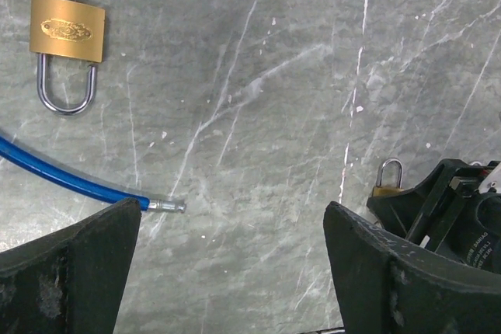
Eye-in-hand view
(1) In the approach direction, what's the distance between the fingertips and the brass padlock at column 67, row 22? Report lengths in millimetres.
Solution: 149 millimetres
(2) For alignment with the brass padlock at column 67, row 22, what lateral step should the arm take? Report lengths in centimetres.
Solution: Left by 12.3 centimetres
